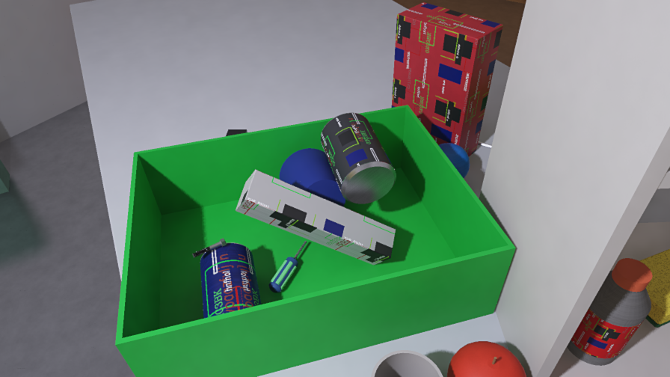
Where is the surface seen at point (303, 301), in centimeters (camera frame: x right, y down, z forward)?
(-3.0, 10.9, 44.7)

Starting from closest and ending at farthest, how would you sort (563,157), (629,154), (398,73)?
(629,154)
(563,157)
(398,73)

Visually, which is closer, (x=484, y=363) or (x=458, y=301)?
(x=484, y=363)

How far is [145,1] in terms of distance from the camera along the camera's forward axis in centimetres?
142.7

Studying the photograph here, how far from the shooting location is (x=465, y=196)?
1.849 feet

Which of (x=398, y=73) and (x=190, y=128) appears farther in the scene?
(x=190, y=128)

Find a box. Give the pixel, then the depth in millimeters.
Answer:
(445,71), 692 millimeters

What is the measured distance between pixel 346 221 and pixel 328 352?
15.5cm

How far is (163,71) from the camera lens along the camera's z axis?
1.07m

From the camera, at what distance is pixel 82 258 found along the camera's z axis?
5.444ft

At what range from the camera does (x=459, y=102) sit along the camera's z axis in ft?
2.30

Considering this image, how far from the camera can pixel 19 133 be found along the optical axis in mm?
2282

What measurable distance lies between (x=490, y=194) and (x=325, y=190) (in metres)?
0.21

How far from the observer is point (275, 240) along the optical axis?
26.03 inches

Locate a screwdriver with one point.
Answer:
[285,272]

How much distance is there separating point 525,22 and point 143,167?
0.51 m

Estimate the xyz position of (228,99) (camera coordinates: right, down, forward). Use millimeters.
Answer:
(-223, -187, 969)

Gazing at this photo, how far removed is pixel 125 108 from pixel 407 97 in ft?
1.90

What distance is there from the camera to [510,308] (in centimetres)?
51.7

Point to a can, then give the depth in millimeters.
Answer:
[357,158], 571 millimeters
